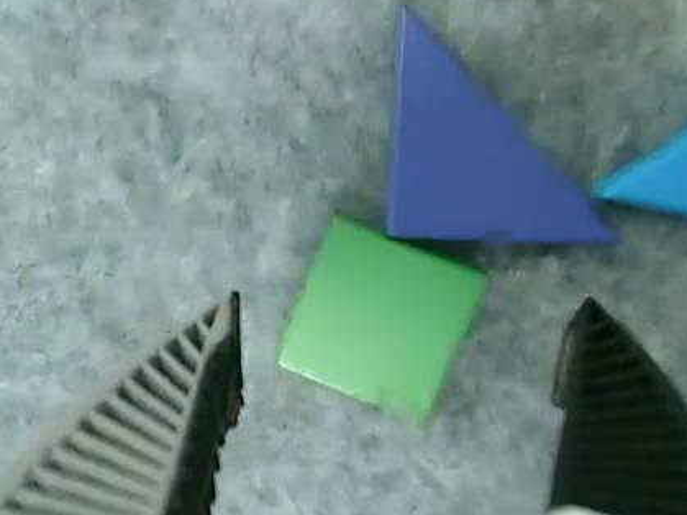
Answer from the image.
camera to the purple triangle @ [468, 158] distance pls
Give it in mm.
153 mm.

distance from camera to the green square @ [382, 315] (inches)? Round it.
6 in.

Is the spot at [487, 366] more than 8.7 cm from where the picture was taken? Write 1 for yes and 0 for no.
1

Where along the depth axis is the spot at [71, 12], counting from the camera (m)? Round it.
0.16 m.

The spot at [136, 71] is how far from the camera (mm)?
160 mm.

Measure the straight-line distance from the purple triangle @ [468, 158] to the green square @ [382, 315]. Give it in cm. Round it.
4 cm.

